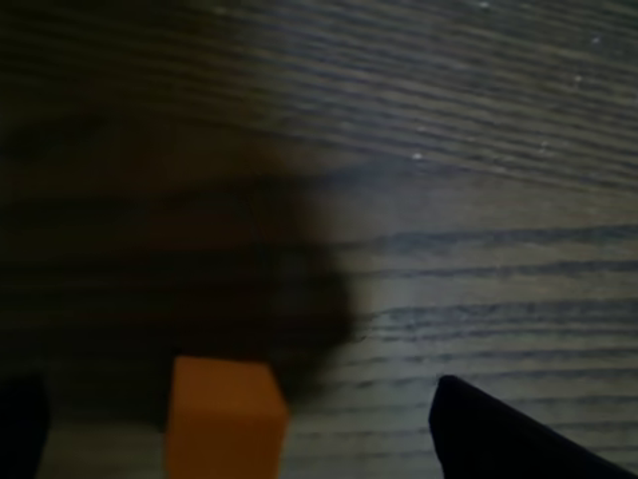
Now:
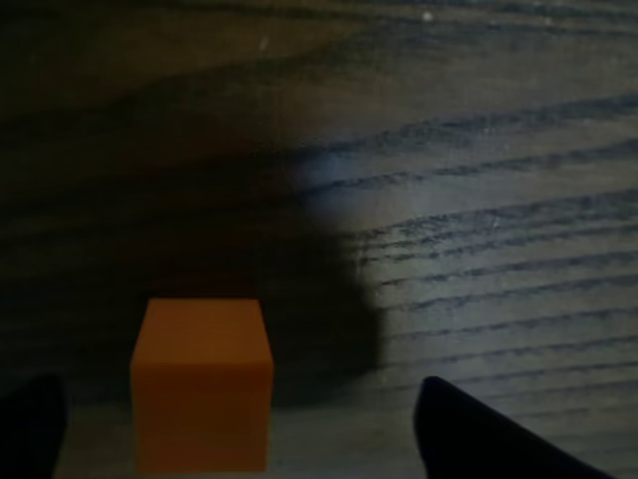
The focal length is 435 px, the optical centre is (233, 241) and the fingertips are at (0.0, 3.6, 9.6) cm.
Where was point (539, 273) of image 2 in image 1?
[500, 361]
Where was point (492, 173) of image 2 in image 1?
[462, 277]
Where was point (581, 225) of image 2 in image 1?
[528, 325]
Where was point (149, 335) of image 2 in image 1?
[183, 384]
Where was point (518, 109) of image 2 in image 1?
[482, 230]
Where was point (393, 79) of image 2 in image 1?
[389, 199]
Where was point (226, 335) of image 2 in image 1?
[247, 389]
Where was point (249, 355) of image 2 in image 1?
[267, 408]
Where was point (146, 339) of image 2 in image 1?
[181, 387]
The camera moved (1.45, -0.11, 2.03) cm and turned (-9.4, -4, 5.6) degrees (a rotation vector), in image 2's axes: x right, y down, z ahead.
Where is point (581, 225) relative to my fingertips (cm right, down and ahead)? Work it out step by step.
Same point in image 1: (528, 325)
Lens distortion: small
Corrected for the turn = (528, 325) rotated by (9.4, 4, -5.6) degrees = (574, 224)
Shift in x = 574 − 581 = -7 px, too small to triangulate
Depth by eye ≈ 10.1 cm
Right of the camera = (x − centre x) × depth ÷ focal length = (581 − 233) × 10.1 ÷ 435 = 8.1 cm
Down from the camera = (y − centre y) × depth ÷ focal length = (225 − 241) × 10.1 ÷ 435 = -0.4 cm
From the fingertips = (right, down, depth) − fingertips = (8.1, -0.4, 10.1) − (0.0, 3.6, 9.6) = (8.1, -4.0, 0.5) cm
Would closing now pinch that exact spot? no
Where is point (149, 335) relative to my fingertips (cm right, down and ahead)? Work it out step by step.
Same point in image 1: (183, 384)
Lens distortion: small
Corrected for the turn = (183, 384) rotated by (9.4, 4, -5.6) degrees = (225, 310)
Shift in x = 225 − 149 = 76 px
Pixels from centre = 225 − 233 = -8 px
Depth = (focal length × move right − pixels from centre × move ahead) ÷ shift = (435 × 1.45 − (-8) × 2.03) ÷ 76 = (630.75 − (-16.24)) ÷ 76 = 646.99 ÷ 76 = 8.5 cm
Right of the camera = (x − centre x) × depth ÷ focal length = (149 − 233) × 8.5 ÷ 435 = -1.6 cm
Down from the camera = (y − centre y) × depth ÷ focal length = (335 − 241) × 8.5 ÷ 435 = 1.8 cm
From the fingertips = (right, down, depth) − fingertips = (-1.6, 1.8, 8.5) − (0.0, 3.6, 9.6) = (-1.6, -1.8, -1.1) cm
Would closing now pinch that exact spot? no
